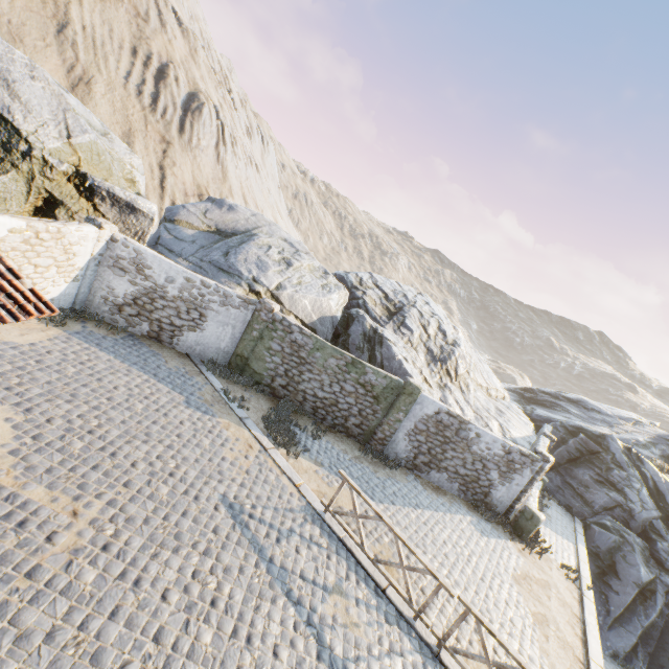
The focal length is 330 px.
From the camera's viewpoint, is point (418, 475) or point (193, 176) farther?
point (193, 176)

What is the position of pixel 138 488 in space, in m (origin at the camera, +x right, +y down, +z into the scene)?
(-3.95, 3.11, 6.74)

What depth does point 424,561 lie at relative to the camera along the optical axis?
720cm

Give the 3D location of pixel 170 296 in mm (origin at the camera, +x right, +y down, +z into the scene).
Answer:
(-5876, -1371, 12016)

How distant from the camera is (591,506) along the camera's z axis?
1806cm

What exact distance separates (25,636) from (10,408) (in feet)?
14.9

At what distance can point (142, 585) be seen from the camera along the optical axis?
208 inches

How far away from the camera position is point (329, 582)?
702 cm

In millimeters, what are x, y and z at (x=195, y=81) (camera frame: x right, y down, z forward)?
(-15540, -28442, 37531)

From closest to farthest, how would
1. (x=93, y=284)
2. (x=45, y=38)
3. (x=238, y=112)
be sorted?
1. (x=93, y=284)
2. (x=45, y=38)
3. (x=238, y=112)

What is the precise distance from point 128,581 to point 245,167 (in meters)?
45.2

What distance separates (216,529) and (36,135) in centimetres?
1284

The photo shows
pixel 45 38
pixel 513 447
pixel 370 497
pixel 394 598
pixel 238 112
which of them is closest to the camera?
pixel 394 598

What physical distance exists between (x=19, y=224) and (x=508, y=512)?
18477mm

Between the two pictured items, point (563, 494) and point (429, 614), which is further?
point (563, 494)

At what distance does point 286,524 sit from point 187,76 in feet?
151

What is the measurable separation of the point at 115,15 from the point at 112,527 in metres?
45.7

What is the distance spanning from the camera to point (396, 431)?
1311 centimetres

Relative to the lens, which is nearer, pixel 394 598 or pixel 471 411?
pixel 394 598

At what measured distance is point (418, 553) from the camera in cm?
732

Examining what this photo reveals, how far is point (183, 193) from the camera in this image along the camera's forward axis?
29.7 m

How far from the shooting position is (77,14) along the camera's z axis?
92.1 feet

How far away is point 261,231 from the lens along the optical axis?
18109 millimetres
